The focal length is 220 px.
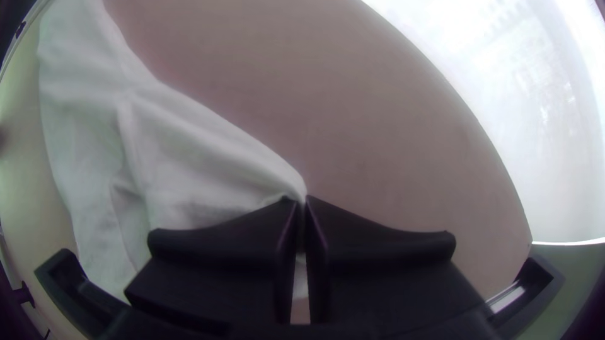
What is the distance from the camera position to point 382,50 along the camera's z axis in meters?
0.180

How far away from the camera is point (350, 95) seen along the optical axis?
16.5cm

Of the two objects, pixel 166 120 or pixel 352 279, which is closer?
pixel 352 279

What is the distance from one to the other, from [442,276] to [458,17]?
361 mm

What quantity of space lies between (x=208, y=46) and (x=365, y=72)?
13.4cm

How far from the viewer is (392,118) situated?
0.550 feet

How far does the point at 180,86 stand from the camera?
0.465 ft

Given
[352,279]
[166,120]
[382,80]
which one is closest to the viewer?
[352,279]

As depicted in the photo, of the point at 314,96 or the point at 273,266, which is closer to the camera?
the point at 273,266

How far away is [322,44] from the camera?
170 millimetres

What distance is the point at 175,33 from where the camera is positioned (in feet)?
0.496

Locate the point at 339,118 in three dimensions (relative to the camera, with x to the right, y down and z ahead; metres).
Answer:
(0.027, -0.020, 0.160)

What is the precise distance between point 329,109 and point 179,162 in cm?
11.5

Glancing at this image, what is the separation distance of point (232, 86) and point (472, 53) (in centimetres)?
33.0

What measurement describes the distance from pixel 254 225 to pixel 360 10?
0.715 feet

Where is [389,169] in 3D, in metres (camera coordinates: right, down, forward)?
(0.067, 0.019, 0.159)

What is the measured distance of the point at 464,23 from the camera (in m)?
0.224

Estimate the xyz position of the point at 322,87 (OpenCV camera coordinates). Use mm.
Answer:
(15, -44, 162)

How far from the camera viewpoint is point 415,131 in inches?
6.67

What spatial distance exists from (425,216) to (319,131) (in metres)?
0.118

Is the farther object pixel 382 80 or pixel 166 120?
pixel 382 80

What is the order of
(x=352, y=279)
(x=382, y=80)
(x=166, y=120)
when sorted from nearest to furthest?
1. (x=352, y=279)
2. (x=166, y=120)
3. (x=382, y=80)

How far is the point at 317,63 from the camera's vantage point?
165 millimetres
